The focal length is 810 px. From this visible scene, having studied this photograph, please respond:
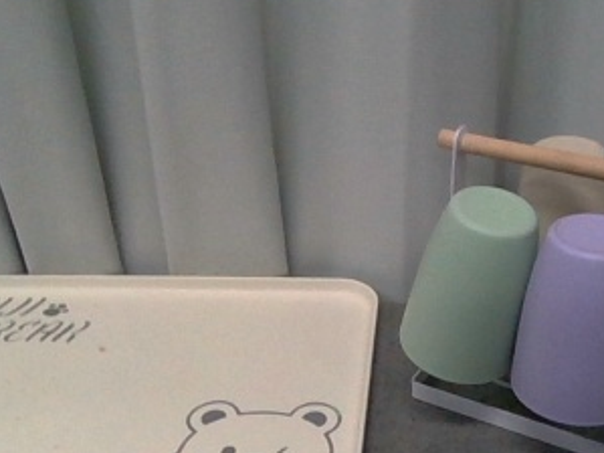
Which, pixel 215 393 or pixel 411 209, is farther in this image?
pixel 411 209

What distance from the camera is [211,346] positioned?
63.0 centimetres

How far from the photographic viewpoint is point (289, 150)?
658 mm

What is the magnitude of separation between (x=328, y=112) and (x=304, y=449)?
10.18 inches

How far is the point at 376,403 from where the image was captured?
0.555 meters

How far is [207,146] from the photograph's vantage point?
63.8 cm

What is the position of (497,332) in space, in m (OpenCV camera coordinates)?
(0.116, 0.063, 0.464)

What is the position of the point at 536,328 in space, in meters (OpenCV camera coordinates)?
(0.131, 0.057, 0.435)

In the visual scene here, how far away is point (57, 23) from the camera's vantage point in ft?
2.025

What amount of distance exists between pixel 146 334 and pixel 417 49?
30.3 centimetres

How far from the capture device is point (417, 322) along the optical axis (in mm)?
492

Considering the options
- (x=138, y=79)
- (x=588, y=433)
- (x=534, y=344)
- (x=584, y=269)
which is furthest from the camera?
(x=138, y=79)

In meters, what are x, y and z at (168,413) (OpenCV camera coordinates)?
(-0.091, 0.129, 0.559)

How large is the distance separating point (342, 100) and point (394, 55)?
0.056 m

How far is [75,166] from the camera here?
2.195 feet

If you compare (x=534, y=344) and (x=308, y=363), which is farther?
(x=308, y=363)

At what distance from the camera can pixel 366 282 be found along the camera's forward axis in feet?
2.253

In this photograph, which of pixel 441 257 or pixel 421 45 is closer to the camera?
pixel 441 257

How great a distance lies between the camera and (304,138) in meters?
0.648

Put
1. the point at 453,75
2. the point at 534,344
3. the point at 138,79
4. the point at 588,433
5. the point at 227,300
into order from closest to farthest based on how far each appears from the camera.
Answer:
1. the point at 534,344
2. the point at 588,433
3. the point at 453,75
4. the point at 138,79
5. the point at 227,300

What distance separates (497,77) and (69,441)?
40.0 centimetres

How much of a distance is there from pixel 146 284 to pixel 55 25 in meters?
0.221

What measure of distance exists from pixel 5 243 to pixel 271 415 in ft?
1.033
